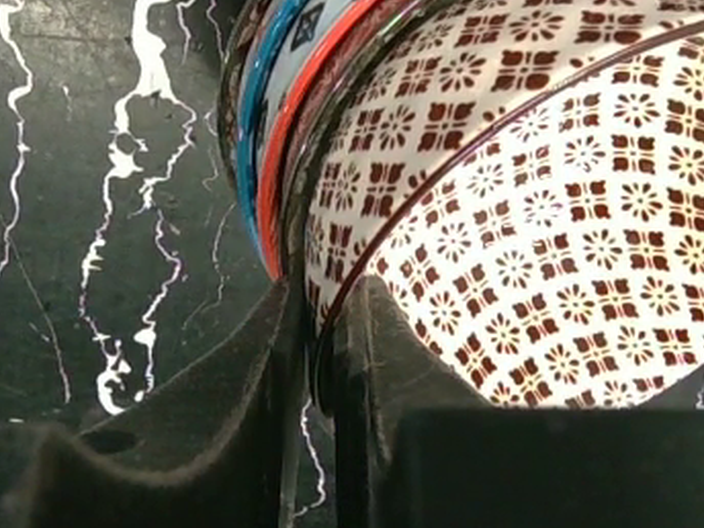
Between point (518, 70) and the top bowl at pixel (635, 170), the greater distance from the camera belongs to the top bowl at pixel (635, 170).
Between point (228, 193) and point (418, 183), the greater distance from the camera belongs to point (228, 193).
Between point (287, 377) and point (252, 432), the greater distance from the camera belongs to point (287, 377).
